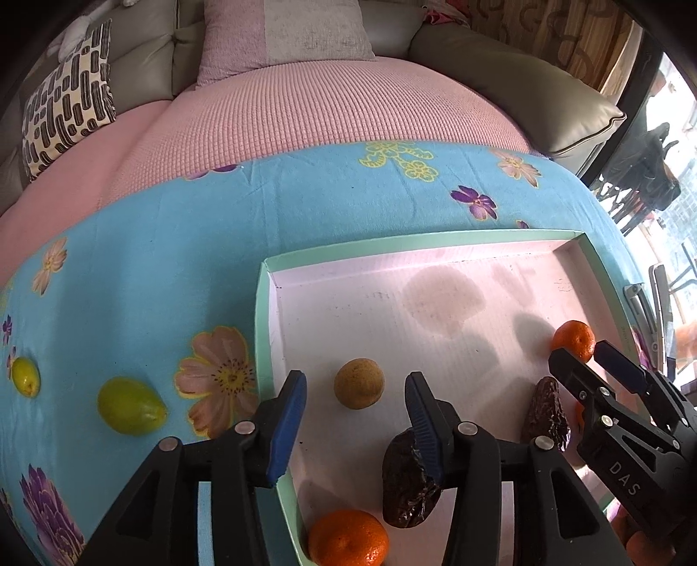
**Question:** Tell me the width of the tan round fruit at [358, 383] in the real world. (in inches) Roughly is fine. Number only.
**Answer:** 1

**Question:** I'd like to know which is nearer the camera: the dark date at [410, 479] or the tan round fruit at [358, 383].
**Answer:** dark date

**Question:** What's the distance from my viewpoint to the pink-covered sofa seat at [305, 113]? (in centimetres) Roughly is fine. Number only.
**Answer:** 28

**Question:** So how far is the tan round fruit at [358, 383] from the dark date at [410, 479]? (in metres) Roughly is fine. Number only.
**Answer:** 0.05

